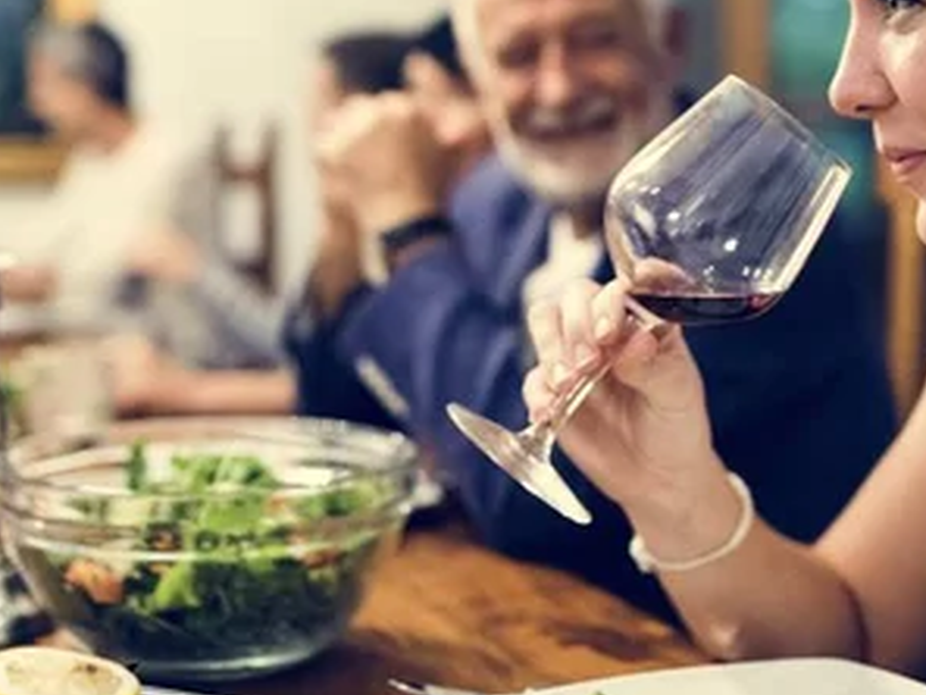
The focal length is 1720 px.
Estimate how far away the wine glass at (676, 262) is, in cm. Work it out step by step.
Edge pixels: (798, 119), (501, 468)
Real size ≈ 26.4 cm
Size in the image = sqrt((798 - 501)^2 + (468 - 119)^2) = 458 px
Distance = focal length * real size / size in the image = 1720 * 26.4 / 458 = 99.1 cm
